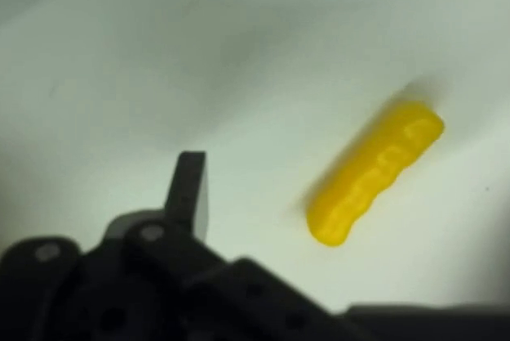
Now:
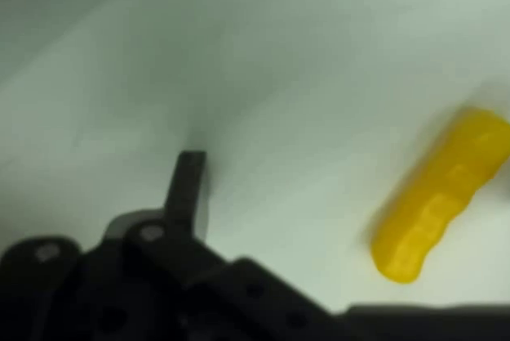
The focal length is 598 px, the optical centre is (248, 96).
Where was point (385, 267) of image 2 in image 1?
[317, 232]
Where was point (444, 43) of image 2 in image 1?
[386, 39]
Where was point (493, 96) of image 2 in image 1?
[424, 90]
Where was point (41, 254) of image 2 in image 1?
on the gripper
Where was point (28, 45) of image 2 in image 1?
[15, 1]
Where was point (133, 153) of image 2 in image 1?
[101, 108]
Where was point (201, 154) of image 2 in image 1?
on the gripper
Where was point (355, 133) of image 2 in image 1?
[301, 111]
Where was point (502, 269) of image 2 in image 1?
[418, 244]
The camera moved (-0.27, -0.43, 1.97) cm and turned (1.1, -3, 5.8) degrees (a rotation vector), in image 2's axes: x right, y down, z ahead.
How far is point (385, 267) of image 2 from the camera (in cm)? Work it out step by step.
In image 1: (317, 232)
Lens distortion: small
Without the rotation = (317, 232) rotated by (-1.1, 3, -5.8) degrees = (363, 236)
Parallax in y = 236 − 267 = -31 px
Pixels from centre = 236 − 96 = 140 px
Depth = (focal length × move down − pixels from centre × move ahead) / parallax = (598 × (-0.43) − 140 × 1.97) / (-31) = (-257.14 − 275.8) / (-31) = -532.94 / (-31) = 17.2 cm
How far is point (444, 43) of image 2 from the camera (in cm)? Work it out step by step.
In image 1: (386, 39)
Lens distortion: small
Without the rotation = (386, 39) rotated by (-1.1, 3, -5.8) degrees = (413, 34)
Parallax in x = 413 − 444 = -31 px
Pixels from centre = 413 − 248 = 165 px
Depth = (focal length × move right − pixels from centre × move ahead) / parallax = (598 × (-0.27) − 165 × 1.97) / (-31) = (-161.46 − 325.05) / (-31) = -486.51 / (-31) = 15.7 cm
